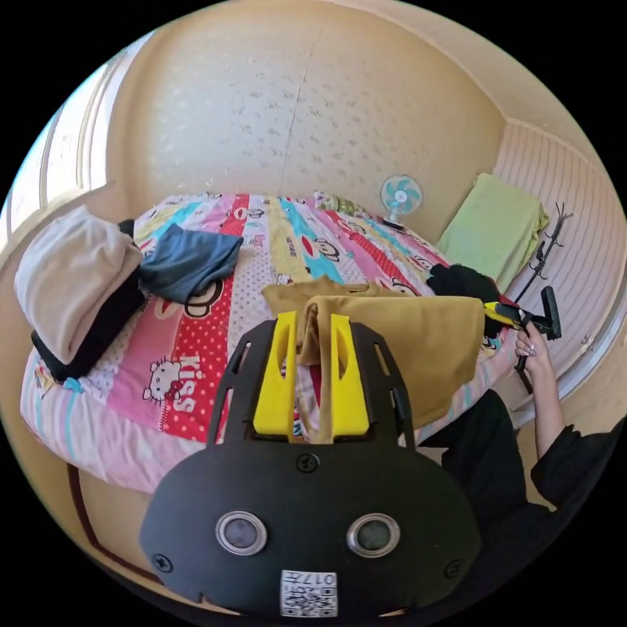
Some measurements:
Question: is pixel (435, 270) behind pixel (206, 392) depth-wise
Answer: Yes.

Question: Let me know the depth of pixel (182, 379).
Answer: 29.1 cm.

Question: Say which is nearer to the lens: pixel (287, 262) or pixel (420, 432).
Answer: Pixel (420, 432).

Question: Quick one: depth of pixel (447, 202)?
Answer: 185.2 cm.

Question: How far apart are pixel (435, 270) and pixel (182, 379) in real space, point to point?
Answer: 115.6 cm.

